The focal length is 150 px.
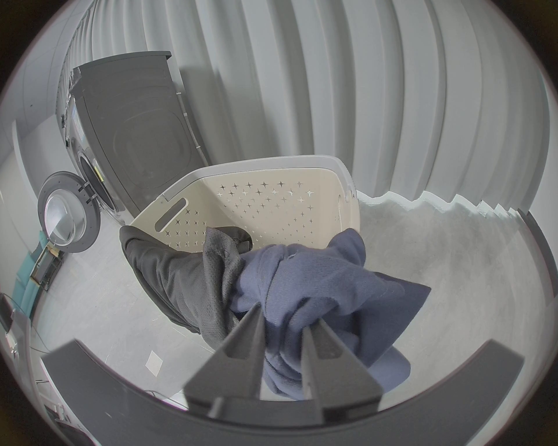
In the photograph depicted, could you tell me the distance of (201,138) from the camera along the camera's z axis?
63.1cm

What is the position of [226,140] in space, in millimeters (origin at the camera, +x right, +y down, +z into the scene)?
(-278, -427, 707)

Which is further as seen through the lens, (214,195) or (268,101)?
(268,101)

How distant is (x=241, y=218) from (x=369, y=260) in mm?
440

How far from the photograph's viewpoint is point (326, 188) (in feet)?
0.894

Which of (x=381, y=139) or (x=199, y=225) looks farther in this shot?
(x=381, y=139)

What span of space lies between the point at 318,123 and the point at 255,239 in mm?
531

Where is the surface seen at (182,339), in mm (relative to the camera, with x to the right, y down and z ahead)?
(-311, 376, 354)

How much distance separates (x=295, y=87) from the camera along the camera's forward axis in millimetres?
460

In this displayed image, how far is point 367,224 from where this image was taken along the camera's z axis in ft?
1.925

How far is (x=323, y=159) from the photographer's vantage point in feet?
0.827

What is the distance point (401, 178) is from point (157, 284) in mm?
894

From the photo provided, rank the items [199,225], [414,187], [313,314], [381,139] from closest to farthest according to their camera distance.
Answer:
[313,314]
[199,225]
[381,139]
[414,187]

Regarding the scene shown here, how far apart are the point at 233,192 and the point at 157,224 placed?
200 mm

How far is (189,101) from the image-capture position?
523 mm

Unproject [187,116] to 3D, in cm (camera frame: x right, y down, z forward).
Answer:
(-39.6, -45.5, 49.7)

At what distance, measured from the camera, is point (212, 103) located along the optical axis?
0.578 m

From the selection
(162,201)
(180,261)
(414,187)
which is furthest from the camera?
(414,187)

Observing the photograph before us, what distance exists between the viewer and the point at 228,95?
50.9 centimetres

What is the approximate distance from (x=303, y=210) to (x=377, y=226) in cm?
42.6

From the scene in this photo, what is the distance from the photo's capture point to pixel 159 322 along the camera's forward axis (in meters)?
0.399

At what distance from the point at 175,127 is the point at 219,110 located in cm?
26.1
